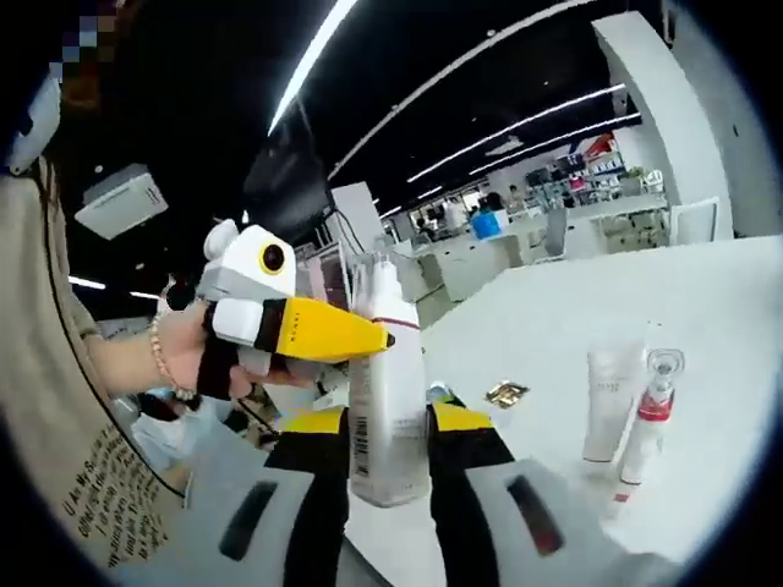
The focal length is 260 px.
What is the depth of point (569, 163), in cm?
344.4
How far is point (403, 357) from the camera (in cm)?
10.6
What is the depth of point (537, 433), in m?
0.283
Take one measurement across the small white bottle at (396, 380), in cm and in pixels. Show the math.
Actual size ~ 3.2 cm
Endpoints: (350, 382), (425, 380)
Size in the image = sqrt((425 - 350)**2 + (382 - 380)**2) = 75 px
